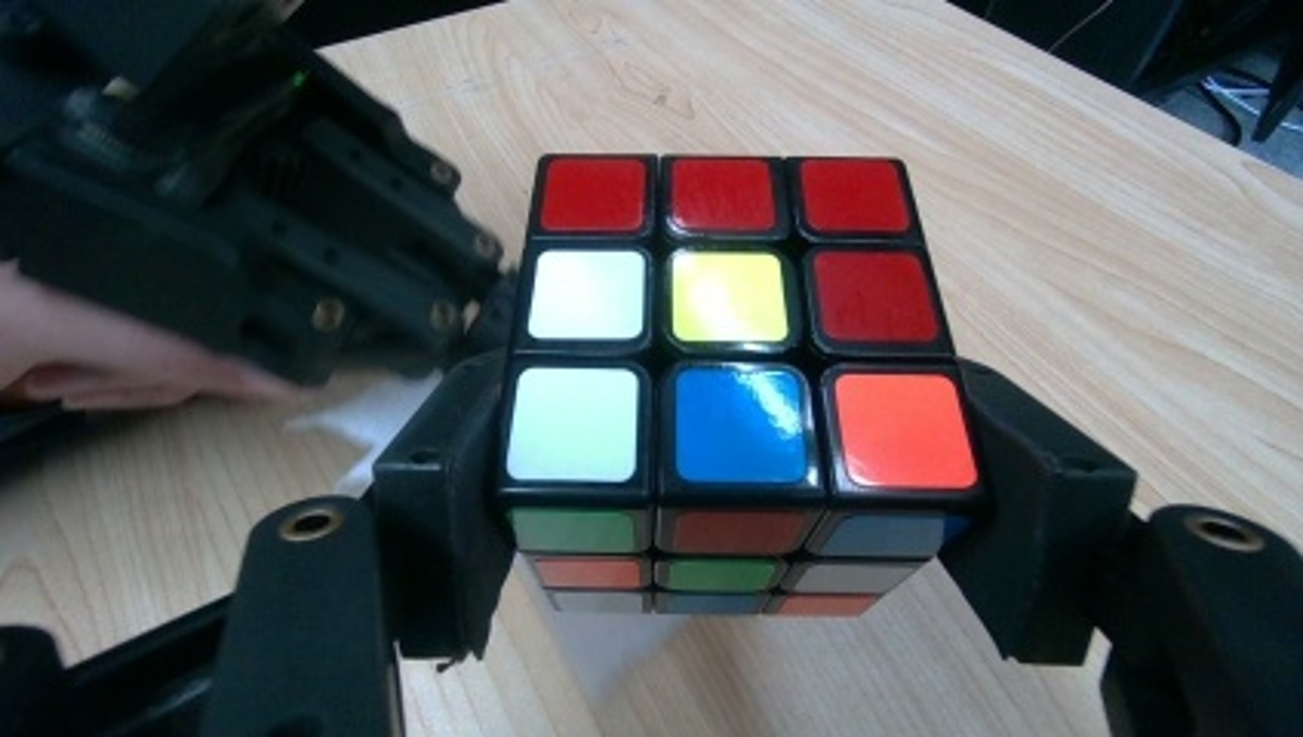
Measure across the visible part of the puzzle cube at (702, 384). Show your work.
Actual size: about 4.9 cm
Edge pixels: (506, 382), (964, 389)
Apparent size = sqrt((964 - 506)^2 + (389 - 382)^2) = 458 px
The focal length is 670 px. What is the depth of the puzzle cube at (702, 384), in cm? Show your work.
Distance = focal length * actual size / apparent size = 670 * 4.9 / 458 = 7.2 cm
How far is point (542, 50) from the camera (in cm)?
35.8
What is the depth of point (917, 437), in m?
0.07
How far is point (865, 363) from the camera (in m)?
0.07
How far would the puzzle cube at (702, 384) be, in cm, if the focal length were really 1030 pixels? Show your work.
Distance = focal length * actual size / apparent size = 1030 * 4.9 / 458 = 11.0 cm
